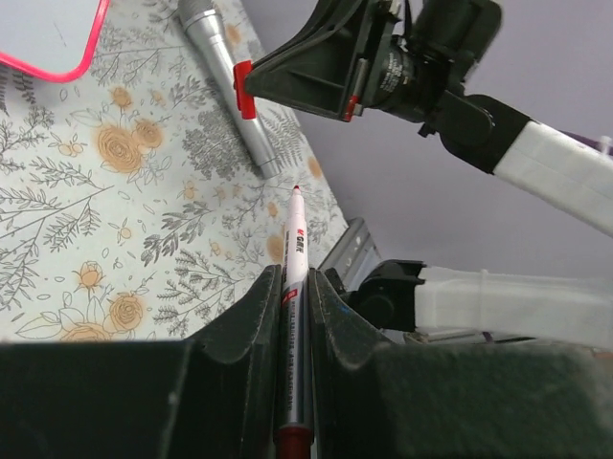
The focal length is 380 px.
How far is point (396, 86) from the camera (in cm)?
33.0
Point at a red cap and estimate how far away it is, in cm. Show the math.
Location: (245, 102)
Endpoints: (242, 63), (247, 119)
Span in pixels = √((247 - 242)² + (119 - 63)²) = 56 px
Real span ≈ 4.0 cm
Depth = focal length × real span / span in pixels = 380 × 4.0 / 56 = 27.1 cm
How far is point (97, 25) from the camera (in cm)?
26.8
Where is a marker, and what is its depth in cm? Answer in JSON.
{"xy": [294, 437], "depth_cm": 8.6}
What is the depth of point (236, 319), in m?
0.092
